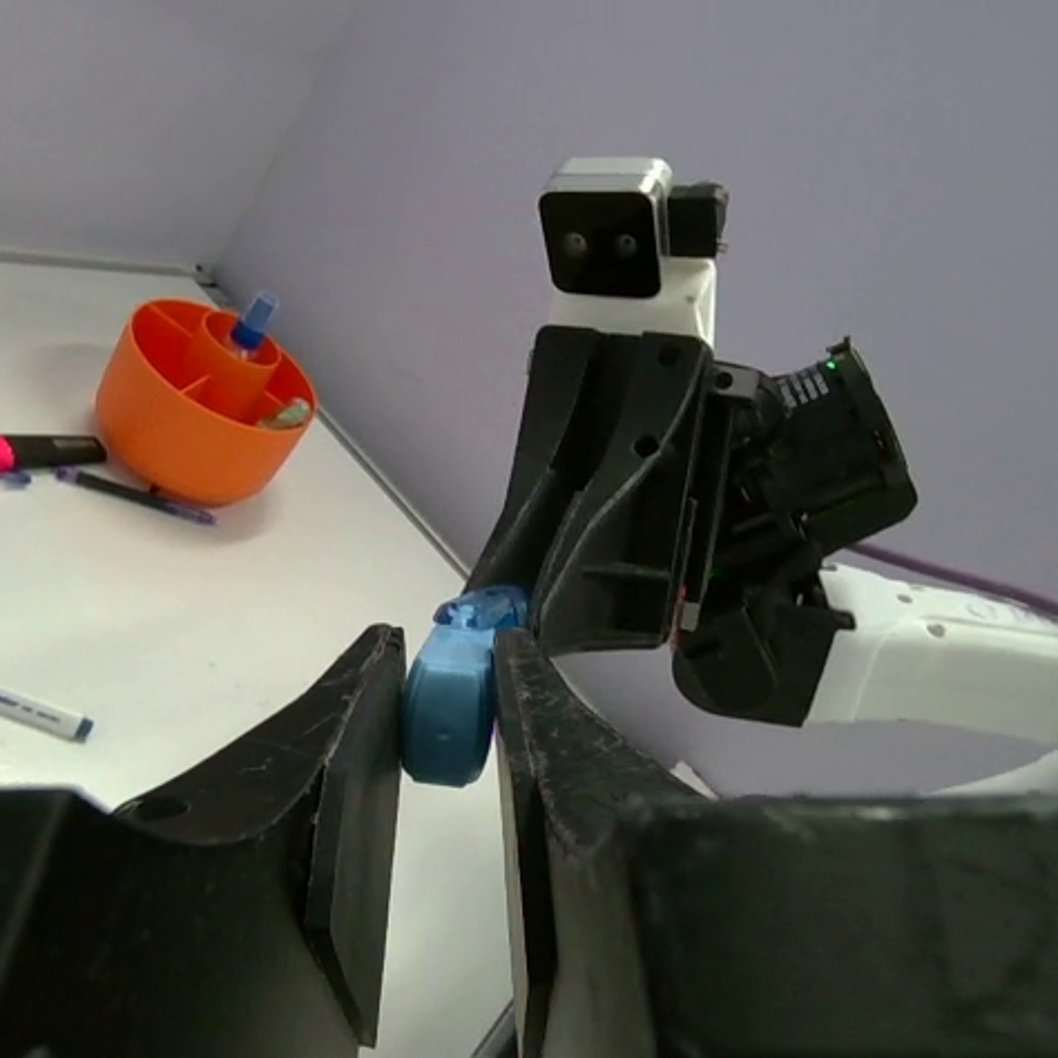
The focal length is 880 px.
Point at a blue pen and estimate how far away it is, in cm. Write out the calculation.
Location: (251, 324)
Opposite edges: (239, 353), (269, 293)
Apparent size = √((269 − 239)² + (353 − 293)²) = 67 px
Actual size ≈ 4.9 cm
Distance from the camera = focal length × actual size ÷ apparent size = 880 × 4.9 ÷ 67 = 64.4 cm
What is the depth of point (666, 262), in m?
0.293
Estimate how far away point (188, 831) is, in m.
0.040
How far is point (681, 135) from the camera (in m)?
0.714
